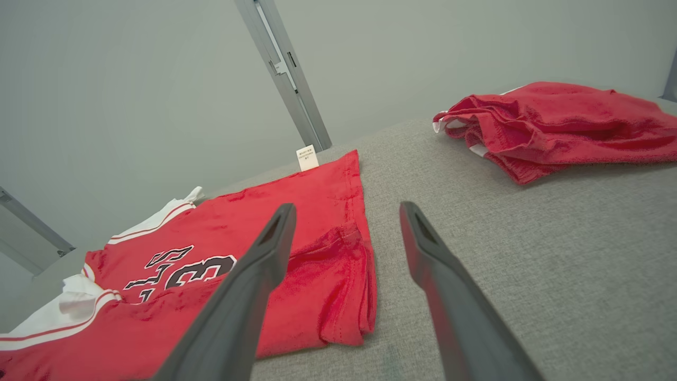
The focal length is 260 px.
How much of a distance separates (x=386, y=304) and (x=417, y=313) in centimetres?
2.1

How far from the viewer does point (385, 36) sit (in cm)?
51.1

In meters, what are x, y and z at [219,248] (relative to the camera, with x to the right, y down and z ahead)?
(-0.135, 0.068, 0.296)

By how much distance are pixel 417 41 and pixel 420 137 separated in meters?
0.286

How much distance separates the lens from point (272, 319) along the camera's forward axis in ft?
0.628

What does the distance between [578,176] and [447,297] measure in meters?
0.224

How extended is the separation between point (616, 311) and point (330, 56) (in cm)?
55.5

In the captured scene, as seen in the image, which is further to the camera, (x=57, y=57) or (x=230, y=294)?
(x=57, y=57)

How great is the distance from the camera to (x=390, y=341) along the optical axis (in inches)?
6.39

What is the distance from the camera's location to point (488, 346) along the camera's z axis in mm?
55

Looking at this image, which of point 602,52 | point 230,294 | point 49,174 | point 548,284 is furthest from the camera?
point 49,174

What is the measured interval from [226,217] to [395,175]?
0.230 meters

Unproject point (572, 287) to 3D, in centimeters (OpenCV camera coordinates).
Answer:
(14.1, 5.9, 15.0)

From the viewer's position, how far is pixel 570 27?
0.481 m

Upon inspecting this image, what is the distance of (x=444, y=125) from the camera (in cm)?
29.9

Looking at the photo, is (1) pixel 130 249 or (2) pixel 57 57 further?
(2) pixel 57 57

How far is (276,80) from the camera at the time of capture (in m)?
0.566

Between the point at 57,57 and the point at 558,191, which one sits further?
the point at 57,57

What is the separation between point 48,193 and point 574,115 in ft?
3.947

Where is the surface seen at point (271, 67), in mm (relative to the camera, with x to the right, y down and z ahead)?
(-140, -260, 551)

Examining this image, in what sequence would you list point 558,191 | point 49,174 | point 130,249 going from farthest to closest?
point 49,174
point 130,249
point 558,191

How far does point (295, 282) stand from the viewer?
208 mm

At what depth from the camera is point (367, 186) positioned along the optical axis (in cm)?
29.2
